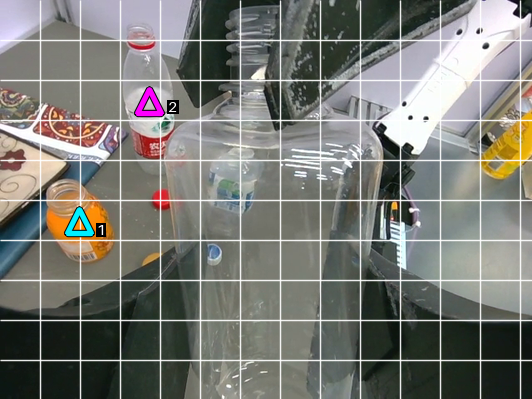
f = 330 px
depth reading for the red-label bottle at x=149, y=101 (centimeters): 41.8
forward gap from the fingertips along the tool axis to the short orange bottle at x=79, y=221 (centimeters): 13.2
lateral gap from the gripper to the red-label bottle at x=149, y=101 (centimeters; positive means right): -16.1
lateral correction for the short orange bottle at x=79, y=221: left
